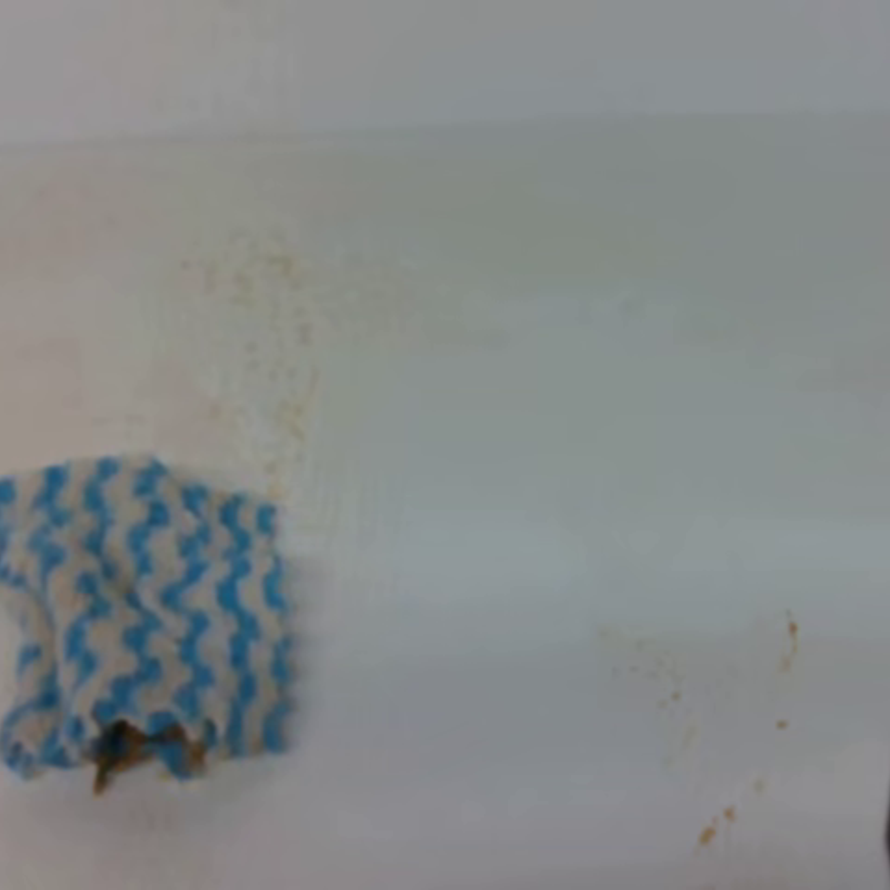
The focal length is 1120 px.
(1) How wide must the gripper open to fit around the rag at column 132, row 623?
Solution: about 70mm
